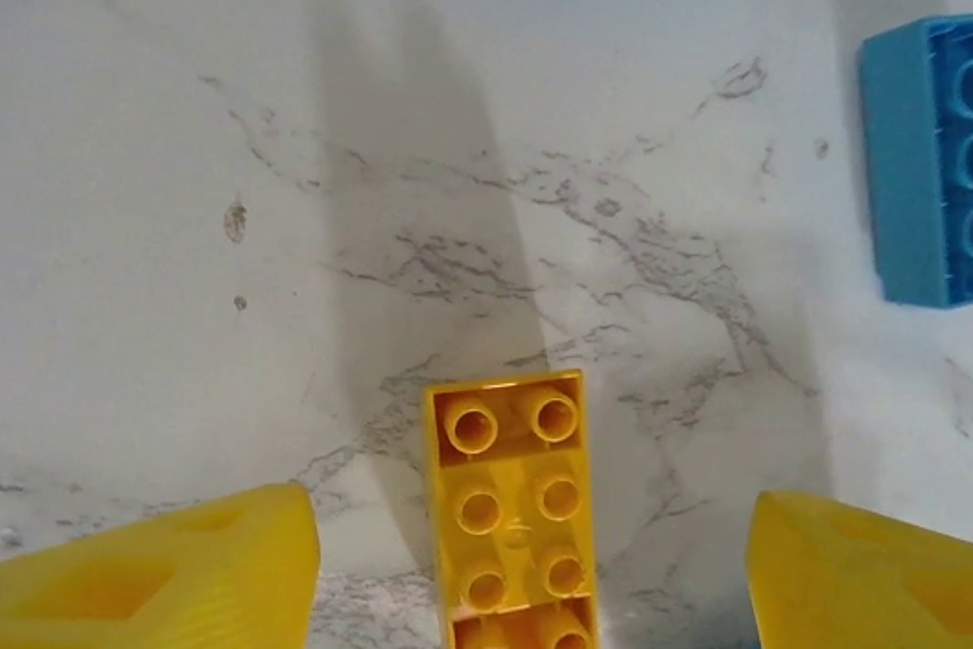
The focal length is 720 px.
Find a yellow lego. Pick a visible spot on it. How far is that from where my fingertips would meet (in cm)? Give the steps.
Where the fingertips would meet: pixel (533, 526), depth ≈ 9.5 cm
Yellow lego: pixel (505, 441), depth ≈ 14.4 cm
Forward = object depth - fingertip depth = 14.4 - 9.5 = 4.9 cm
Right of the fingertips ≈ -0.5 cm
Down from the fingertips ≈ -0.2 cm
Distance = √(forward² + right² + down²) = √(4.9² + (-0.5)² + (-0.2)²) = 4.9 cm
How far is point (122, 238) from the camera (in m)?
0.14
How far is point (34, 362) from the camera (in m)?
0.14
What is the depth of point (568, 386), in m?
0.14
